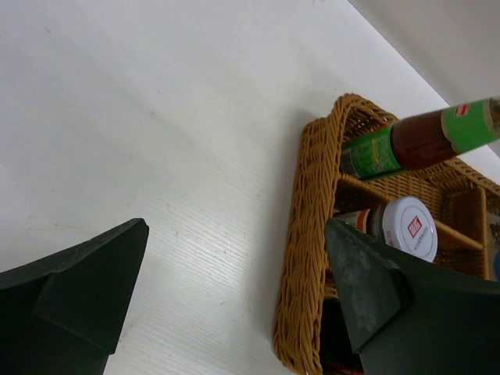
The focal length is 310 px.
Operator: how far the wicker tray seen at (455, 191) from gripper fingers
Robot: 42.7 cm
